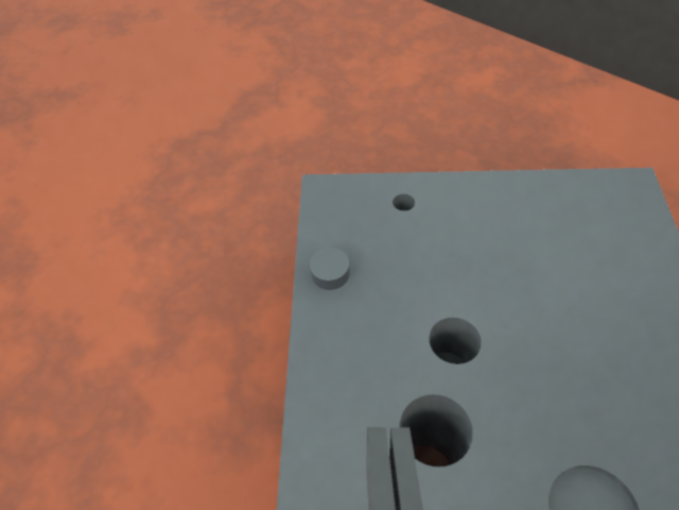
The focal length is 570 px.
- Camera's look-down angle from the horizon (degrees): 55
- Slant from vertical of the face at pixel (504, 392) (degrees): 90
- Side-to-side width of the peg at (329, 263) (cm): 1.5
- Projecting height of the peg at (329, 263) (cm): 0.7
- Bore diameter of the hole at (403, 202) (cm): 0.9
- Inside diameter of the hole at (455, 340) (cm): 1.8
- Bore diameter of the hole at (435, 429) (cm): 2.3
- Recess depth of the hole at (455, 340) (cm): 2.9
